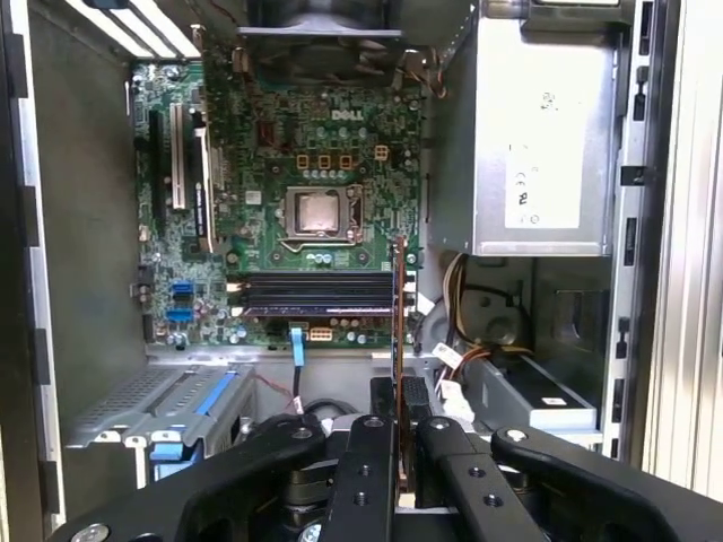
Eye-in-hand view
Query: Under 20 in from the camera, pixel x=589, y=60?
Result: Yep
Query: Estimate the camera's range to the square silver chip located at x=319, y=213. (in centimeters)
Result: Around 38.5 cm
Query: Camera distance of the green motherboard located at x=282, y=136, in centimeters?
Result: Around 38.2 cm
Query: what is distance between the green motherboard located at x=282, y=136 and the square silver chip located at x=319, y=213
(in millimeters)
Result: Around 74 mm
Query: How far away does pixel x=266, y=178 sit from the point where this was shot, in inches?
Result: Around 15.2 in
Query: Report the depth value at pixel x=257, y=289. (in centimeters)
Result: Around 39.0 cm
